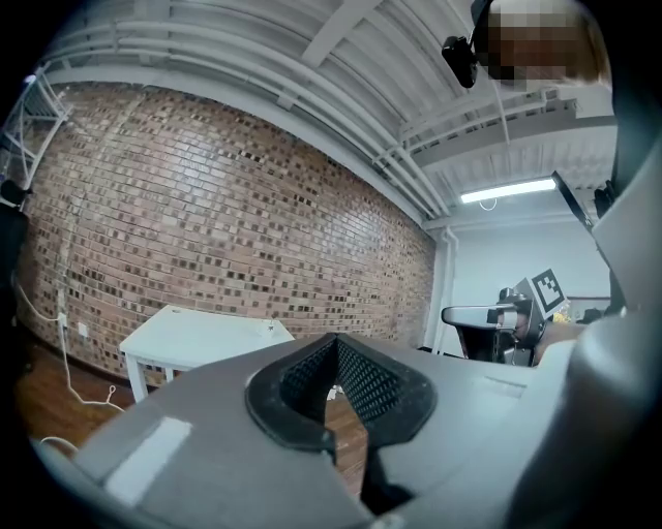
Question: closest to cam between the point at 392,297 and the point at 341,320?
Answer: The point at 341,320.

Question: closest to cam between the point at 474,211 and the point at 467,232?
Answer: The point at 474,211.

Question: closest to cam between the point at 433,208 and the point at 330,266?
Answer: The point at 330,266.

